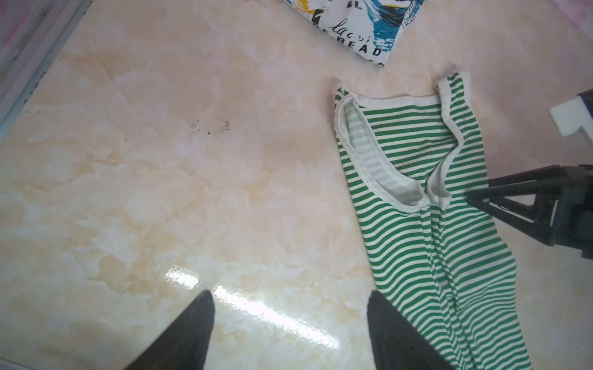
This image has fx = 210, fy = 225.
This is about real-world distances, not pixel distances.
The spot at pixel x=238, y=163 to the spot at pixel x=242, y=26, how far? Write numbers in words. Fifteen centimetres.
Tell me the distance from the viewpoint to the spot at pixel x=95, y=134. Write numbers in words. Twenty-one centimetres.
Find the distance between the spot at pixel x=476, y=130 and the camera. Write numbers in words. Twenty-nine centimetres.
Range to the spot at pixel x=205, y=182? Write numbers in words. Twenty-three centimetres.
